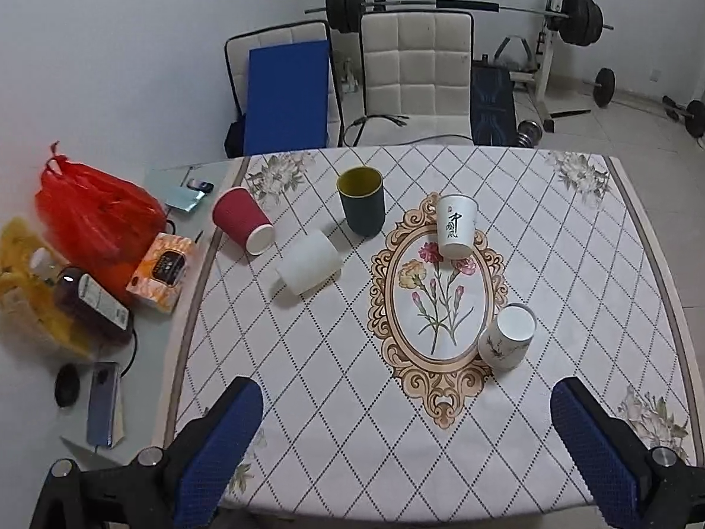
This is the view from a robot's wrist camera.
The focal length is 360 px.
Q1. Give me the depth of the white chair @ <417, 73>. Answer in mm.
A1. 1387 mm, roughly.

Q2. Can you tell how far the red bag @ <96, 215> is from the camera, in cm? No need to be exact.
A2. Estimated at 45 cm.

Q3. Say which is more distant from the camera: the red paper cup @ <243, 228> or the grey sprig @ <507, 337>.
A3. My answer is the red paper cup.

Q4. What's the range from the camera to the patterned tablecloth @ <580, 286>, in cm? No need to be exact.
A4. That's 53 cm.

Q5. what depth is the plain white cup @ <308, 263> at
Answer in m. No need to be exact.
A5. The depth is 0.50 m.

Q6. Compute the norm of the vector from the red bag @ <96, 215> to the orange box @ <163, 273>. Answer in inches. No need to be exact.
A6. Just about 7 in.

